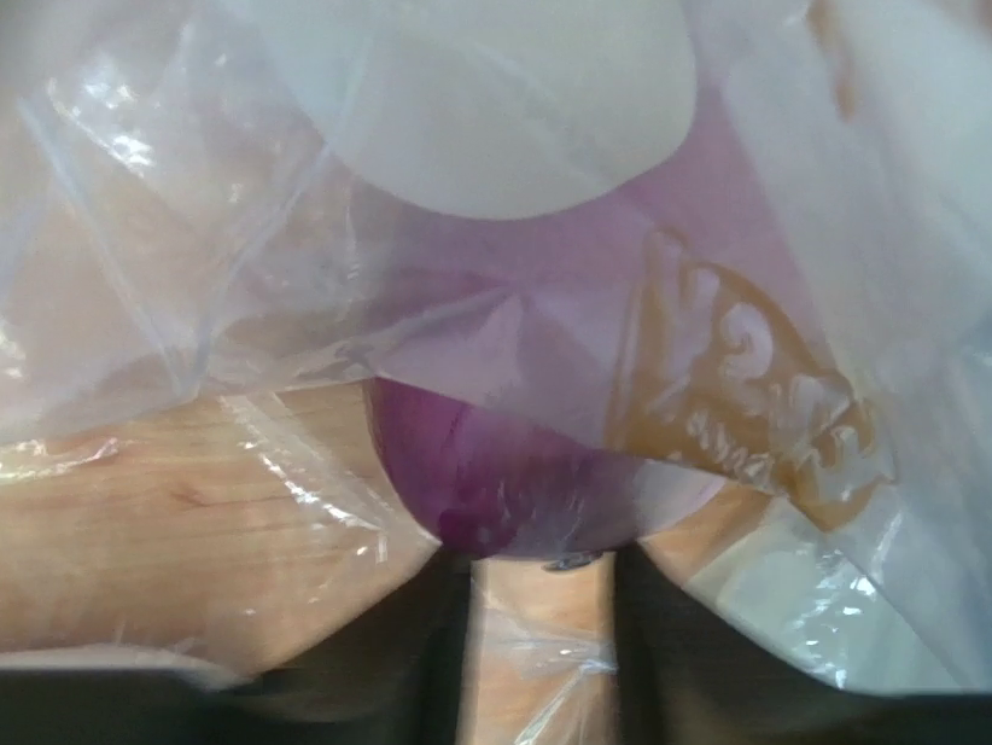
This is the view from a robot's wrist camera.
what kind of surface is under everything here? it's a light brown surface with a wood grain look.
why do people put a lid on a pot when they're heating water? a lid traps the heat, so the water boils faster.
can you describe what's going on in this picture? a gripper's dark fingers are reaching in from the bottom toward a rounded purple item. crinkly see-through plastic with some orange-brown printing covers much of the view, and there's a pale rounded shape at the top.
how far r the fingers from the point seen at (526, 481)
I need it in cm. 2.9
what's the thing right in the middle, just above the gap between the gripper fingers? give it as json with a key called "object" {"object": "rounded, shiny purple item partly covered by clear plastic"}
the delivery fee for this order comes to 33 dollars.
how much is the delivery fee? 33 dollars
